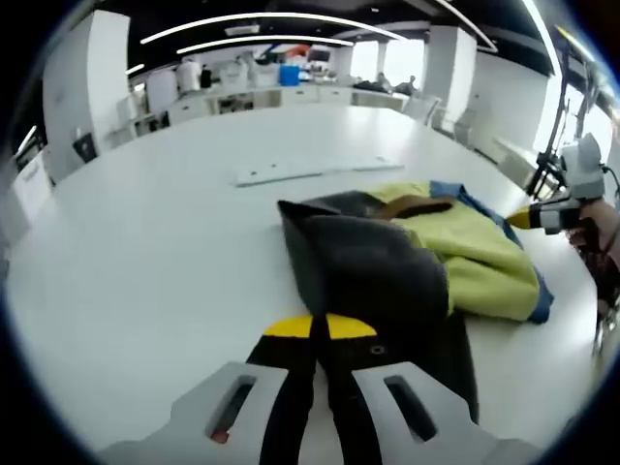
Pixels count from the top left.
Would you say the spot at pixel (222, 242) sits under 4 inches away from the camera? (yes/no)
no
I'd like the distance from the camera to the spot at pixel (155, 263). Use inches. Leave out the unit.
6.3
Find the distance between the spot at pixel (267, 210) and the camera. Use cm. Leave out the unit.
23.0
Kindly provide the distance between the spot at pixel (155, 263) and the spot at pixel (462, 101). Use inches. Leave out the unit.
191.1
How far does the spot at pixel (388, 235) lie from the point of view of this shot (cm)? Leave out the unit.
12.0
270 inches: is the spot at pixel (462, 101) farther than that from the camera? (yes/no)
no
